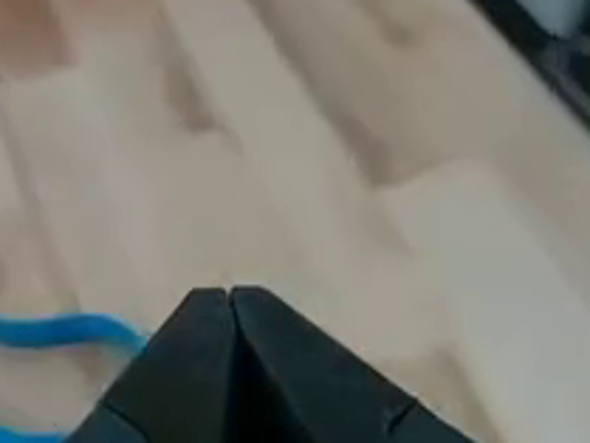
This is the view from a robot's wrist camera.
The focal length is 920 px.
distance from the surface at <506, 207> to the surface at <382, 438>: 30.4 cm.
range to the surface at <422, 125>: 39.1 cm.
distance between the surface at <210, 21> and the surface at <354, 387>: 36.9 cm.
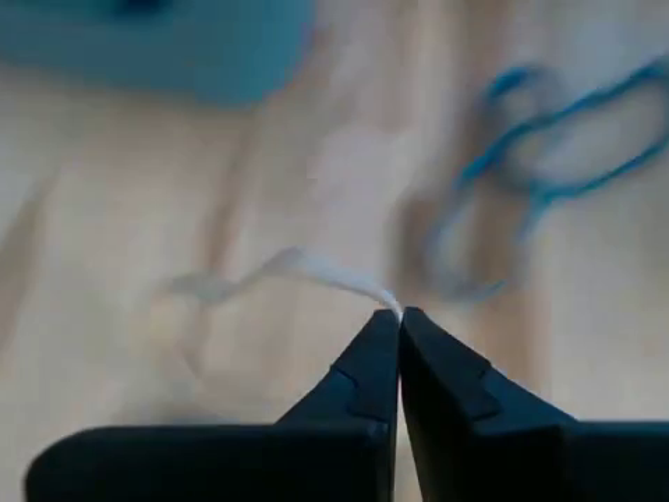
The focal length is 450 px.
distance from the surface at <328, 180> to the surface at <112, 282>: 12.8 cm.
range to the surface at <651, 226>: 26.8 cm.
distance between the surface at <172, 299> and the thin pale strip at <271, 269>: 5.3 cm.
